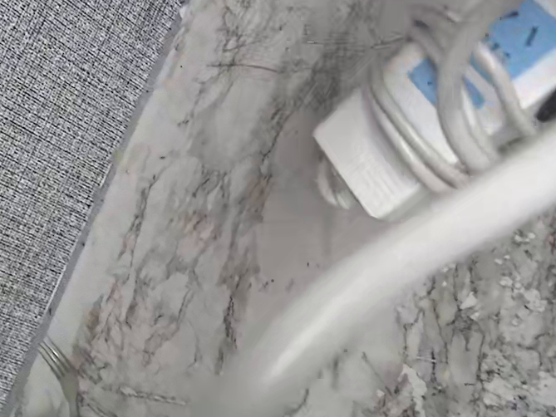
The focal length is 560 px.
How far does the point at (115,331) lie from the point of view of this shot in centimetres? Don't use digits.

fifty-eight centimetres

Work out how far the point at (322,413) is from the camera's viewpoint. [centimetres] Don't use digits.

forty-seven centimetres

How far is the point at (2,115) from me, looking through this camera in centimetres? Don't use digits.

fifty-six centimetres

